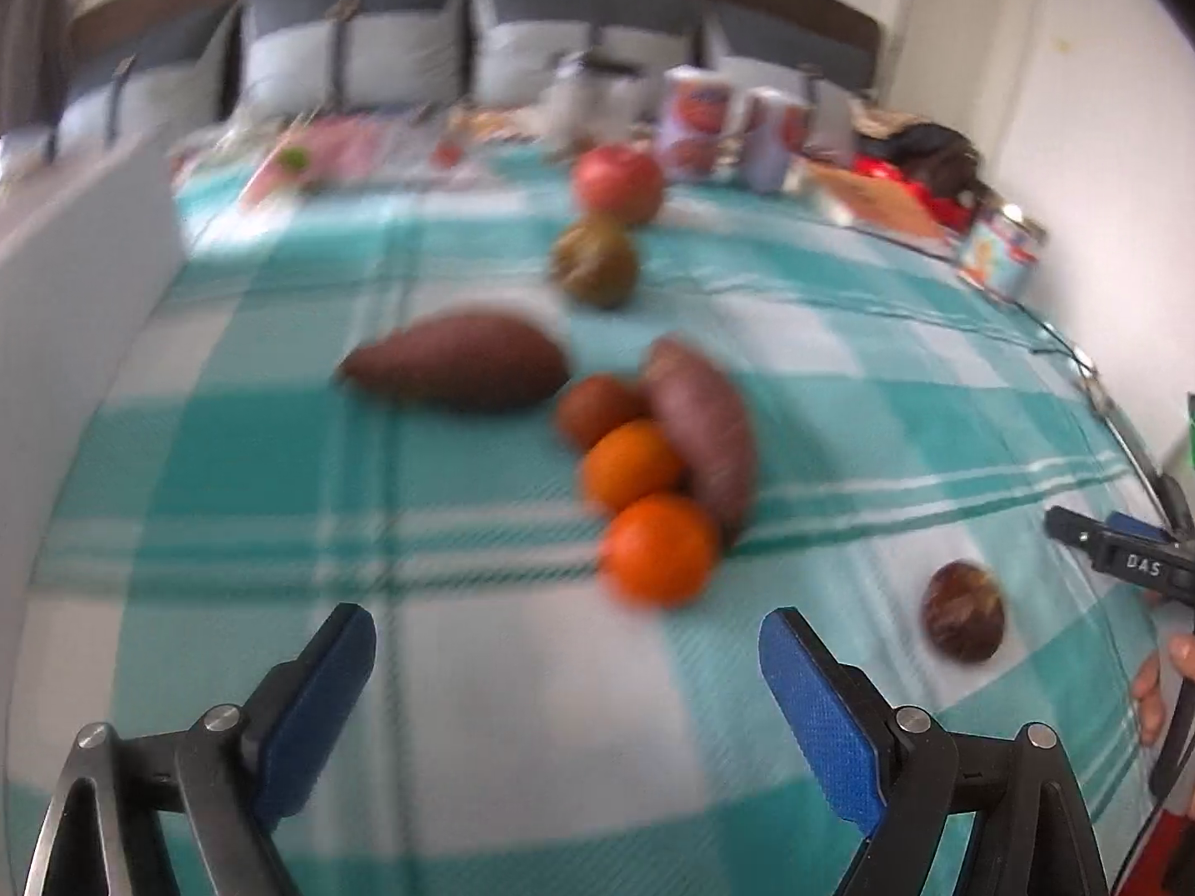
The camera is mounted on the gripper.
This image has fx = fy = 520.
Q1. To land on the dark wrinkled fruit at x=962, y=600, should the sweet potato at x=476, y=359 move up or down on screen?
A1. down

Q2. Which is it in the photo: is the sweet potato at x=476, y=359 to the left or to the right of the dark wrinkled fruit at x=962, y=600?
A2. left

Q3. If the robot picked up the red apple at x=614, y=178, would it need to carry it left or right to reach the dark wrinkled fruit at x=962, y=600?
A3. right

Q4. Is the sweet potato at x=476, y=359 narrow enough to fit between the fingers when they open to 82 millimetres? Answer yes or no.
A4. yes

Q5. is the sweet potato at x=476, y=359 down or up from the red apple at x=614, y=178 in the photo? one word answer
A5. down

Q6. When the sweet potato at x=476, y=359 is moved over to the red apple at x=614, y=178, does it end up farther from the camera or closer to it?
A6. farther

